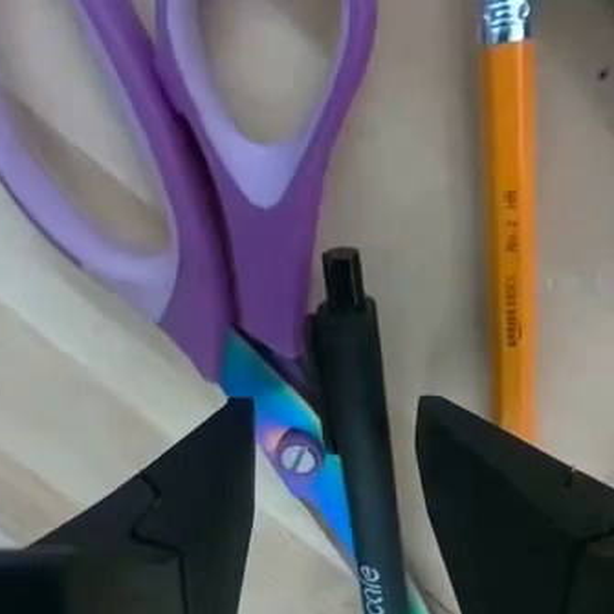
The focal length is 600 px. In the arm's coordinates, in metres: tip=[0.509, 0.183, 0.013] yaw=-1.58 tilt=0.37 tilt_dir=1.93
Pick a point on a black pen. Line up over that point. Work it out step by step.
Black pen: pixel (352, 457)
Where the gripper would land: (350, 423)
Gap right in the picture ≈ 0.001 m
Gap up in the picture ≈ -0.007 m
Picture right, in the arm's axes = (cos(yaw), sin(yaw)) = (cos(-1.58), sin(-1.58)) = (-0.009, -1.000)
Picture up, in the arm's axes = (-sin(yaw), cos(yaw)) = (1.000, -0.009)
Move = gap right × picture right + gap up × picture up = 0.001 × (-0.009, -1.000) + (-0.007) × (1.000, -0.009) = (-0.007, -0.001) m
Goal = tip + move = (0.509, 0.183) + (-0.007, -0.001) = (0.502, 0.182) m
Distance to move = √((-0.007)² + (-0.001)²) = 0.007 m
Lined up to begin with (within 0.02 m)? 0.007 < 0.02, so yes
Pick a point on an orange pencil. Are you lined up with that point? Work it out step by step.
Orange pencil: pixel (506, 219)
Where the gripper would land: (350, 423)
Gap right in the picture ≈ 0.021 m
Gap up in the picture ≈ 0.039 m
Picture right, in the arm's axes = (cos(yaw), sin(yaw)) = (cos(-1.58), sin(-1.58)) = (-0.009, -1.000)
Picture up, in the arm's axes = (-sin(yaw), cos(yaw)) = (1.000, -0.009)
Move = gap right × picture right + gap up × picture up = 0.021 × (-0.009, -1.000) + 0.039 × (1.000, -0.009) = (0.039, -0.021) m
Goal = tip + move = (0.509, 0.183) + (0.039, -0.021) = (0.548, 0.162) m
Distance to move = √(0.039² + (-0.021)²) = 0.044 m
Lined up (within 0.02 m)? 0.044 ≥ 0.02, so no
